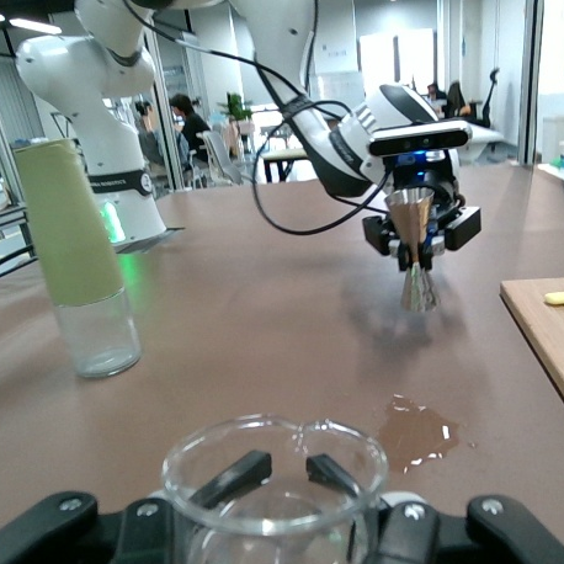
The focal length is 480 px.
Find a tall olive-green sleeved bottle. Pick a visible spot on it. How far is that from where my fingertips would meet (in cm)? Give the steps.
Where the fingertips would meet: at (293, 468), depth ≈ 16.4 cm
Tall olive-green sleeved bottle: at (73, 249), depth ≈ 44.8 cm
Ahead = object depth − fingertip depth = 44.8 − 16.4 = 28.4 cm
Right of the fingertips ≈ -22.7 cm
Down from the fingertips ≈ -10.3 cm
Straight-line distance = √(ahead² + right² + down²) = √(28.4² + (-22.7)² + (-10.3)²) = 37.8 cm
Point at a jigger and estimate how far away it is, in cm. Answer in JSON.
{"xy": [408, 203], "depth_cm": 41.7}
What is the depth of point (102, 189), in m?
0.941
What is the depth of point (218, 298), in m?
0.676
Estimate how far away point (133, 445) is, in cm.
39.0
